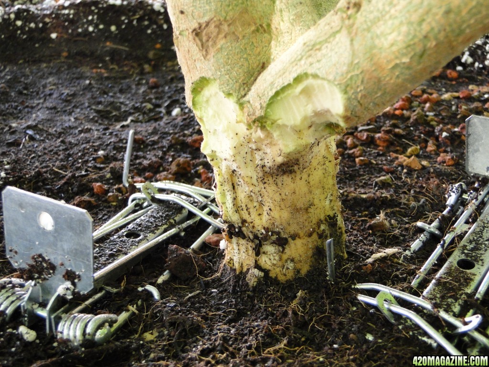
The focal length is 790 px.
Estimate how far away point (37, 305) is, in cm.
33.8
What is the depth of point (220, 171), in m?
0.345
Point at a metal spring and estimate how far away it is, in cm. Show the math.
Position in the image: (86, 328)
Edges: (57, 330), (117, 321)
Apparent span = √((117 − 57)² + (330 − 321)²) = 61 px
Actual span ≈ 2.5 cm
Distance = focal length × actual span / apparent span = 790 × 2.5 / 61 = 32.4 cm
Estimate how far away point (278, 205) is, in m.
0.339
